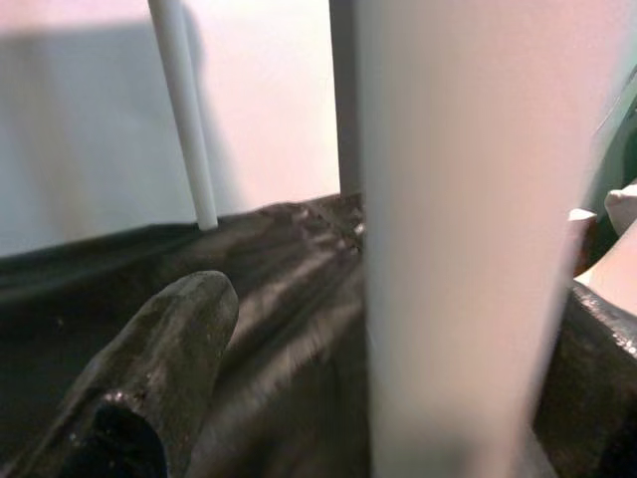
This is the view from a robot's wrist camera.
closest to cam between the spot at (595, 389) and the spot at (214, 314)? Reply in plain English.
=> Of the spot at (595, 389) and the spot at (214, 314), the one in front from the camera's view is the spot at (595, 389).
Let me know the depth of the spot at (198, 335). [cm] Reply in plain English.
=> Measured from the camera, the spot at (198, 335) is 7.5 centimetres away.
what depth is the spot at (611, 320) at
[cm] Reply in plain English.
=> The distance from the camera to the spot at (611, 320) is 6.2 centimetres.
